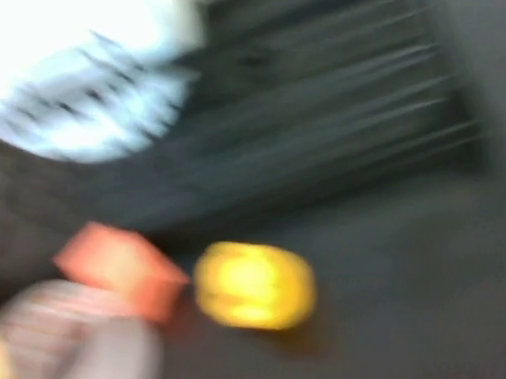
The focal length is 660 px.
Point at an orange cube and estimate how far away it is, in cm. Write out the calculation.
Location: (105, 257)
Edges: (111, 290), (140, 236)
Span in pixels = √((140 − 111)² + (290 − 236)²) = 61 px
Physical span ≈ 4.0 cm
Distance from the camera = focal length × physical span ÷ span in pixels = 660 × 4.0 ÷ 61 = 43.3 cm
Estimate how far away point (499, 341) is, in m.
0.33
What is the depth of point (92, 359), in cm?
41.5
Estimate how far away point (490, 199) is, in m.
0.39
